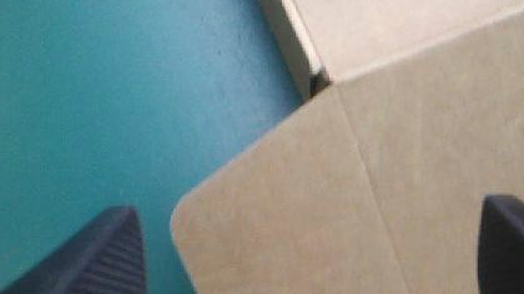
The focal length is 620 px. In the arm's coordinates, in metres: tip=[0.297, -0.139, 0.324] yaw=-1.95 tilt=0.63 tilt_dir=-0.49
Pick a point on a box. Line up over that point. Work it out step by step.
Box: at (338, 207)
Spot straight below the gripper: (278, 248)
Gap right in the image ~ 0.030 m
Gap up in the image ~ 0.019 m
Image right, in the arm's axes = (cos(yaw), sin(yaw)) = (cos(-1.95), sin(-1.95)) = (-0.370, -0.929)
Image up, in the arm's axes = (-sin(yaw), cos(yaw)) = (0.929, -0.370)
Move = gap right * image right + gap up * image up = 0.030 * (-0.370, -0.929) + 0.019 * (0.929, -0.370) = (0.007, -0.035) m
New position = tip + move = (0.297, -0.139) + (0.007, -0.035) = (0.304, -0.174) m
Length of the move = sqrt(0.007**2 + (-0.035)**2) = 0.036 m
Lined up already (within 0.02 m)? 0.036 >= 0.02, so no
